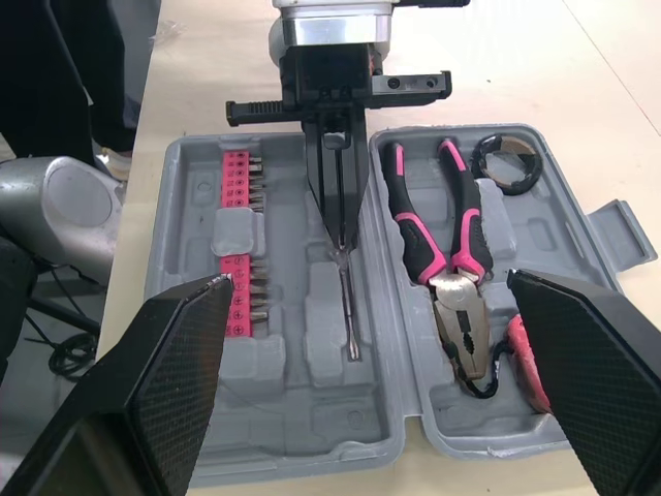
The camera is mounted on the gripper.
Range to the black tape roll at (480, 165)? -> 0.271 meters from the camera.
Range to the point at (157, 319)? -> 0.069 meters from the camera.
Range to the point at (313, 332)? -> 0.202 meters from the camera.
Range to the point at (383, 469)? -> 0.180 meters from the camera.
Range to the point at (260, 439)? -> 0.182 meters from the camera.
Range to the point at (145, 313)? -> 0.071 meters from the camera.
